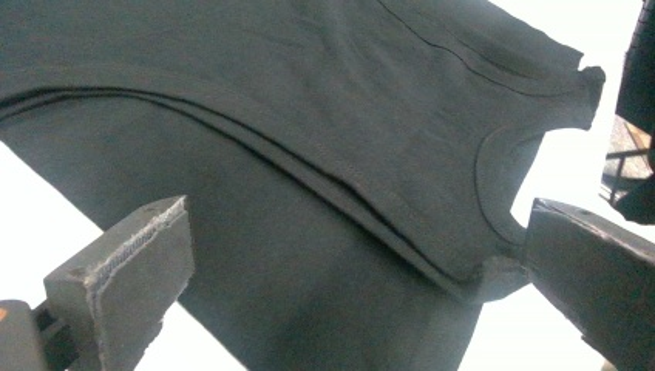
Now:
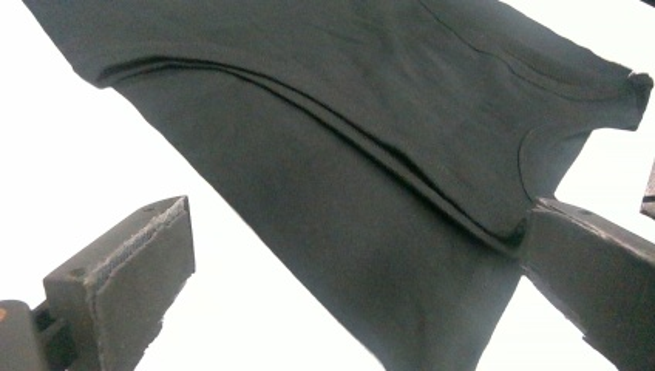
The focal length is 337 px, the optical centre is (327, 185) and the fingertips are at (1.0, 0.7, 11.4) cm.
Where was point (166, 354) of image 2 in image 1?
out of view
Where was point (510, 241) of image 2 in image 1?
[468, 283]
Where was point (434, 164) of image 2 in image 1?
[385, 192]
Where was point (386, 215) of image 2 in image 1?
[328, 255]
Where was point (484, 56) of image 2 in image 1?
[437, 50]
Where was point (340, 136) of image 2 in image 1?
[278, 169]
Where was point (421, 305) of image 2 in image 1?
[369, 359]
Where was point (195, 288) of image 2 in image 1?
out of view
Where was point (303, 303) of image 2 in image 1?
out of view
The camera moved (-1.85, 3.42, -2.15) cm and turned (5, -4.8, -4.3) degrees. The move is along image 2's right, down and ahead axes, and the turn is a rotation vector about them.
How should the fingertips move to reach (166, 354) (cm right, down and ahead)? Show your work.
In image 1: out of view, so can't triangulate
Depth ≈ 12.1 cm
Right of the camera = (x − centre x) × depth ÷ focal length = (166 − 327) × 12.1 ÷ 337 = -5.8 cm
Down from the camera = (y − centre y) × depth ÷ focal length = (354 − 185) × 12.1 ÷ 337 = 6.1 cm
From the fingertips = (right, down, depth) − fingertips = (-5.8, 6.1, 12.1) − (1.0, 0.7, 11.4) = (-6.8, 5.4, 0.7) cm
Between the fingers? no
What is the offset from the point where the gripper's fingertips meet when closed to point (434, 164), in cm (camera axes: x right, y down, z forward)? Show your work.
In image 1: (385, 192)
Lens distortion: small
With the camera's turn undone = (385, 192) rotated by (-5, 4.8, 4.3) degrees = (413, 227)
Shift in y = 227 − 164 = 63 px
Pixels from centre = 227 − 185 = 42 px
Depth = (focal length × move down − pixels from centre × move ahead) ÷ shift = (337 × 3.42 − 42 × (-2.15)) ÷ 63 = (1152.54 − (-90.3)) ÷ 63 = 1242.84 ÷ 63 = 19.7 cm
Right of the camera = (x − centre x) × depth ÷ focal length = (434 − 327) × 19.7 ÷ 337 = 6.3 cm
Down from the camera = (y − centre y) × depth ÷ focal length = (164 − 185) × 19.7 ÷ 337 = -1.2 cm
From the fingertips = (right, down, depth) − fingertips = (6.3, -1.2, 19.7) − (1.0, 0.7, 11.4) = (5.3, -1.9, 8.3) cm
Between the fingers? no
